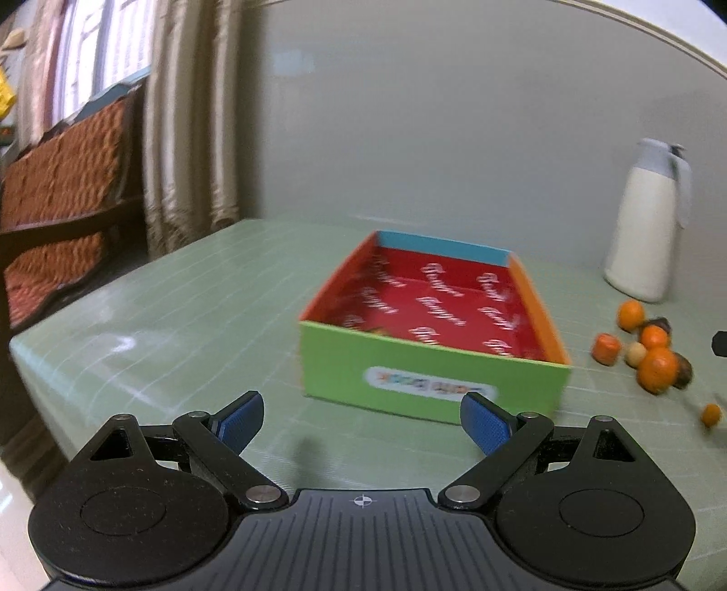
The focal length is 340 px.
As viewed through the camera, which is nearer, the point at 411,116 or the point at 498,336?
the point at 498,336

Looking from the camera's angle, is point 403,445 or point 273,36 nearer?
point 403,445

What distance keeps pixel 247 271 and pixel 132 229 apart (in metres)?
0.471

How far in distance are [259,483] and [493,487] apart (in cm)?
5.0

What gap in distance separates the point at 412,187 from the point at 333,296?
424mm

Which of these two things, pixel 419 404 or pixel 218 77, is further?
pixel 218 77

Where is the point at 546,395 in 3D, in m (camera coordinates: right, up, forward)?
(0.110, -0.049, 0.180)

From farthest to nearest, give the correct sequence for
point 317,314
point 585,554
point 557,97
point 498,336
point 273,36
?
point 273,36 > point 557,97 > point 498,336 > point 317,314 > point 585,554

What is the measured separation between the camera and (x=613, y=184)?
46.5cm

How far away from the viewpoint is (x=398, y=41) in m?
0.482

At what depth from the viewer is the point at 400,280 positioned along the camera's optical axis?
406 mm

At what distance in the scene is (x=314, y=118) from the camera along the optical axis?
59.7 centimetres

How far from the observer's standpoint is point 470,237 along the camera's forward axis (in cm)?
60.5

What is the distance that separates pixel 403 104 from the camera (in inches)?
21.17

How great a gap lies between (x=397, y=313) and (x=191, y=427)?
26.7cm

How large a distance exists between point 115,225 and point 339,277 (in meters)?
0.636

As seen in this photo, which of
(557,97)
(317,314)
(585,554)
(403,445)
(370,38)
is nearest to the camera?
(585,554)

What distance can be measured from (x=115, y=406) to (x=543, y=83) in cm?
73.0

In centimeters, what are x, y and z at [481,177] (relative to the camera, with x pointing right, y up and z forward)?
(21.4, 24.8, 55.2)

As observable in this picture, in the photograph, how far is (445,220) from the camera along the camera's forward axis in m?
0.608

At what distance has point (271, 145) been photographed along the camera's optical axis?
649mm

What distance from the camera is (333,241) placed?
541 mm

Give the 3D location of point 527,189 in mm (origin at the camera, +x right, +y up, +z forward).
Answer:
(296, 226, 532)
